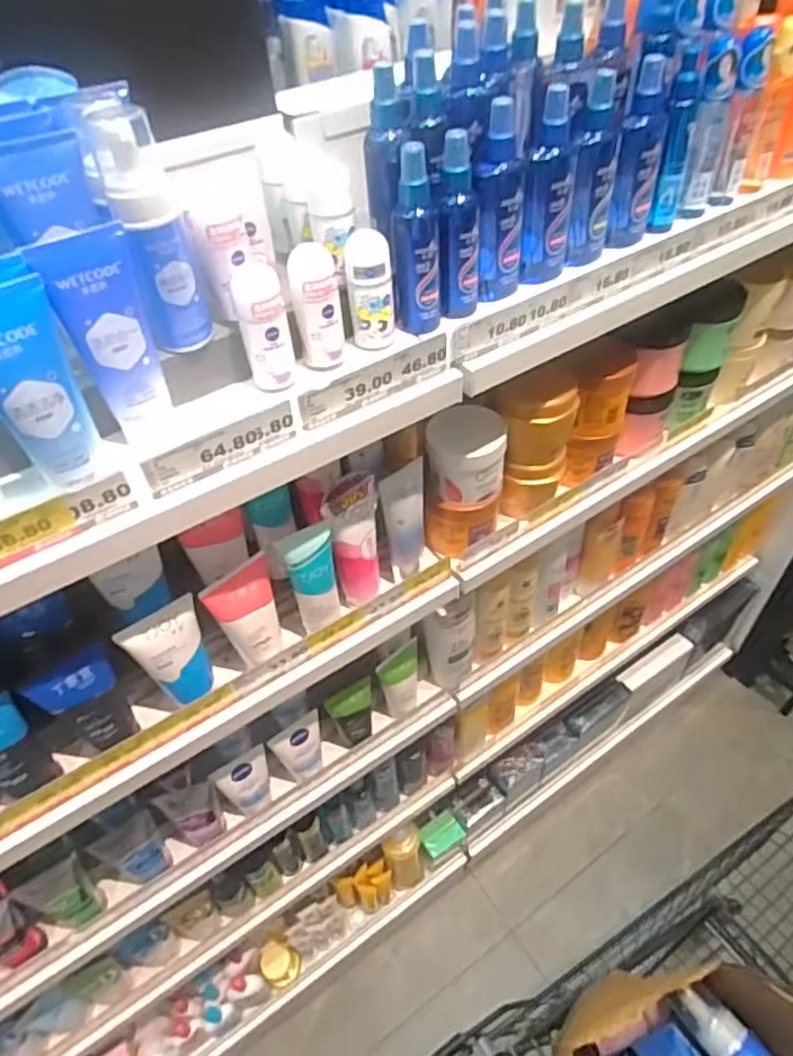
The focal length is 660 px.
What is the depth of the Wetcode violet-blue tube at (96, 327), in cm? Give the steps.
Opposite edges: (68, 233), (168, 411)
Physical size ≈ 15.4 cm
Size in the image = √((168 - 68)² + (411 - 233)²) = 204 px
Depth = focal length × physical size / size in the image = 660 × 15.4 / 204 = 49.8 cm
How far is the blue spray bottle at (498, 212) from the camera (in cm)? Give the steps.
Opposite edges: (498, 96), (498, 300)
Physical size ≈ 19.8 cm
Size in the image = 300 - 96 = 204 px
Depth = focal length × physical size / size in the image = 660 × 19.8 / 204 = 64.1 cm
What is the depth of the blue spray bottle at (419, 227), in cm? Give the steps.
Opposite edges: (412, 141), (418, 335)
Physical size ≈ 17.9 cm
Size in the image = √((418 - 412)² + (335 - 141)²) = 194 px
Depth = focal length × physical size / size in the image = 660 × 17.9 / 194 = 60.9 cm
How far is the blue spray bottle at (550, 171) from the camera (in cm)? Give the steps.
Opposite edges: (554, 82), (543, 283)
Physical size ≈ 20.1 cm
Size in the image = √((554 - 543)² + (283 - 82)²) = 201 px
Depth = focal length × physical size / size in the image = 660 × 20.1 / 201 = 66.0 cm
